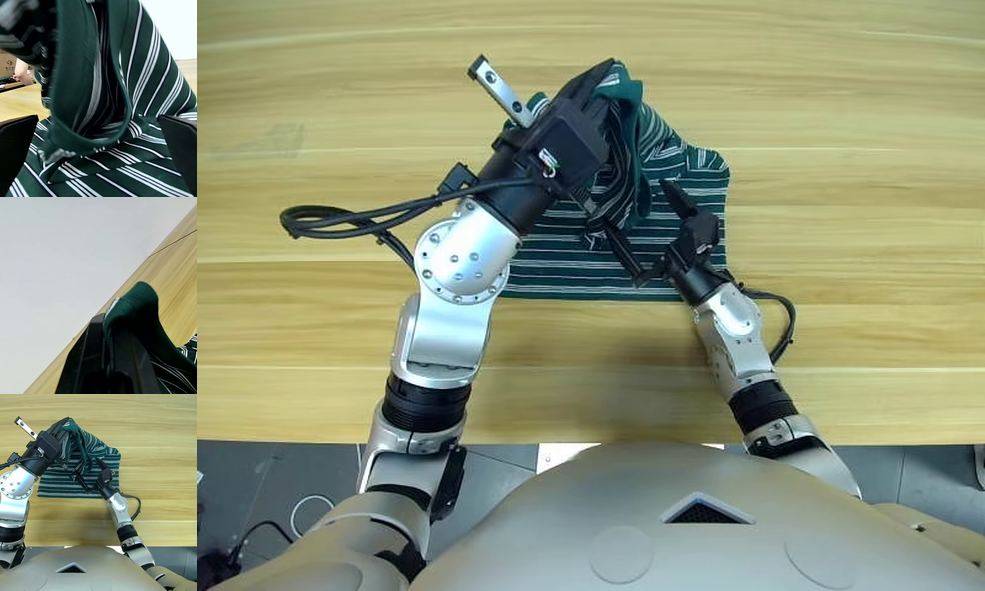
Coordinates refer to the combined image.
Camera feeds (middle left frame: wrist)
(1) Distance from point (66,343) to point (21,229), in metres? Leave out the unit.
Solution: 0.676
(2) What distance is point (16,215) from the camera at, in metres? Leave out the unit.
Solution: 0.675
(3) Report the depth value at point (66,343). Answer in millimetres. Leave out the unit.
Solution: 766
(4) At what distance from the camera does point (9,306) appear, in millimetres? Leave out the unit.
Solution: 666
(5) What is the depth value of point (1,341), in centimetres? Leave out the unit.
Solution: 65.5
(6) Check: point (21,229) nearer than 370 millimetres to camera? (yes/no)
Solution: No
